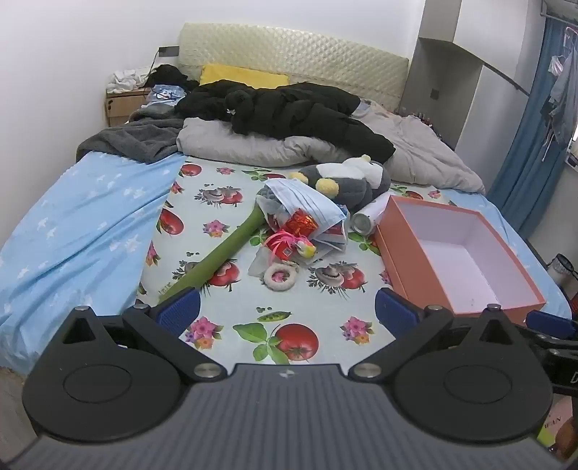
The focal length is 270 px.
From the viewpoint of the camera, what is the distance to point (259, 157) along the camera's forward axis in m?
0.825

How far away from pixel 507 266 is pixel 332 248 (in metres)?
0.445

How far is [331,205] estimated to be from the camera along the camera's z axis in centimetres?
54.4

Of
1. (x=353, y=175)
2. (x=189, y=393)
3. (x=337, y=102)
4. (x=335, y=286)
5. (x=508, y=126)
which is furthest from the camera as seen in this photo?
(x=508, y=126)

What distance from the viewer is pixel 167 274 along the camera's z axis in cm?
44.4

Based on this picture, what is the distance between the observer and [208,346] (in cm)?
36.1

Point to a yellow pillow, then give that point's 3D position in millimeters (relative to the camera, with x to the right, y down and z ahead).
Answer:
(242,76), at (-323, -1059, 1676)

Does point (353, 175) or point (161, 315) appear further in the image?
point (353, 175)

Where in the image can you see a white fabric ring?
(279, 277)

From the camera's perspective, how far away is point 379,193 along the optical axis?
742 mm

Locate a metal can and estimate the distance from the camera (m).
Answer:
(367,221), 0.623 m

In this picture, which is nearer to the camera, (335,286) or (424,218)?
(335,286)

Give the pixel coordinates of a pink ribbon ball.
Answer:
(285, 244)

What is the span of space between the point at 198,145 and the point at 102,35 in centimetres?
131.1

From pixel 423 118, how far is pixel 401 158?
1549 mm

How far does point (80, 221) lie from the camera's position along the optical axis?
49.8 cm

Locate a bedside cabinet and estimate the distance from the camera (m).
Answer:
(123, 103), 1.459 m

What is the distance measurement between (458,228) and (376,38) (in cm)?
188.5

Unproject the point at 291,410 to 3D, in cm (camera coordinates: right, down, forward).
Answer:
(0.1, 3.8, 4.7)

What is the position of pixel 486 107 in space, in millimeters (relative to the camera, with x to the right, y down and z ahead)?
(1615, -973, 1607)

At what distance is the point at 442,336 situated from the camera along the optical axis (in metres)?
0.076

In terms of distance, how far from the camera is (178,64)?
1677 mm

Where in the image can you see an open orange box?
[459,253]
